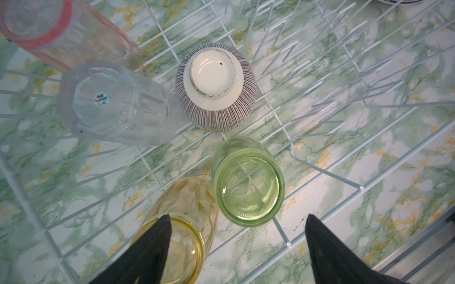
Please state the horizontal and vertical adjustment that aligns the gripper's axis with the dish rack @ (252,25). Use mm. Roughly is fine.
I'd say 27 mm to the right and 116 mm up.
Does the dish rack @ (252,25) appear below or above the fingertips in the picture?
The dish rack @ (252,25) appears above the fingertips in the picture.
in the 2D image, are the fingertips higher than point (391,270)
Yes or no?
Yes.
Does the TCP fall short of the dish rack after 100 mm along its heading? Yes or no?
yes
